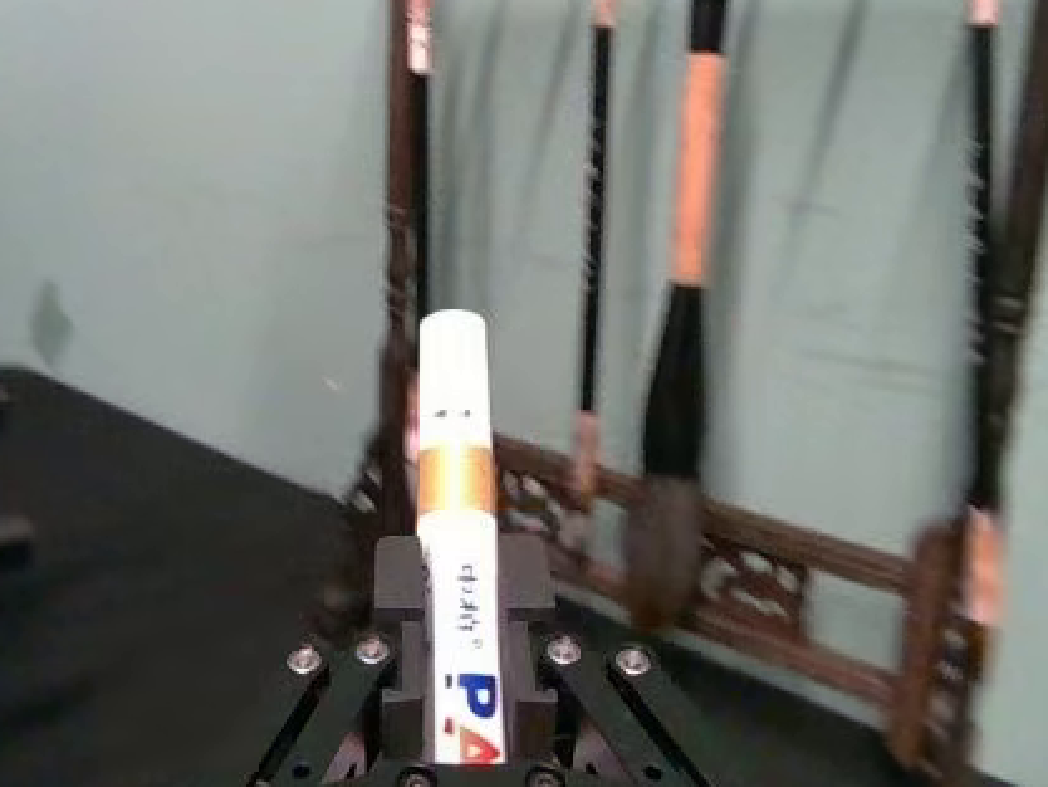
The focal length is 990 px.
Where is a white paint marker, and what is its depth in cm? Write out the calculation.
Position in the image: (456, 501)
Opposite edges: (421, 539), (496, 535)
Apparent size = √((496 − 421)² + (539 − 535)²) = 75 px
Physical size ≈ 1.2 cm
Distance = focal length × physical size ÷ apparent size = 990 × 1.2 ÷ 75 = 15.8 cm
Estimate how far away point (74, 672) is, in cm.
45.0
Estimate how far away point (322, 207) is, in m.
0.591
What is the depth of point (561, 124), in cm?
46.7
